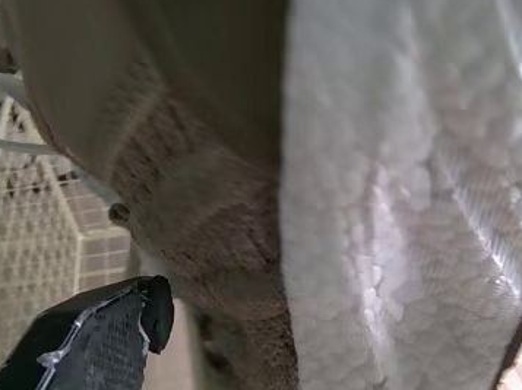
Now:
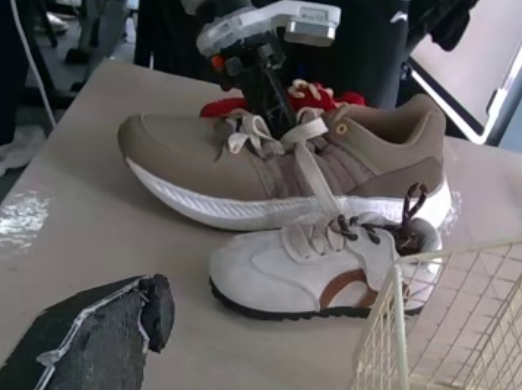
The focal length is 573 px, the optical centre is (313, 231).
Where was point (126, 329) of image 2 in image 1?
on the gripper
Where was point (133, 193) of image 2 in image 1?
out of view
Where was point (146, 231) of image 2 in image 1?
out of view
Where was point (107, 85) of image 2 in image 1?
out of view
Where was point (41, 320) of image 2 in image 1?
on the gripper
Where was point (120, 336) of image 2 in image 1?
on the gripper
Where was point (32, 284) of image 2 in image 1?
out of view
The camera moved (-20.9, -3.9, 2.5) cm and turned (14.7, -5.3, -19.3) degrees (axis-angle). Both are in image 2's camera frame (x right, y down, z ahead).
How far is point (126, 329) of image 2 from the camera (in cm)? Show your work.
Match in image 1: it moves with the camera, so can't triangulate
Estimated depth ~ 8.9 cm
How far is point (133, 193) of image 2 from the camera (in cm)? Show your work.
Match in image 1: out of view, so can't triangulate
Estimated depth ~ 44.6 cm
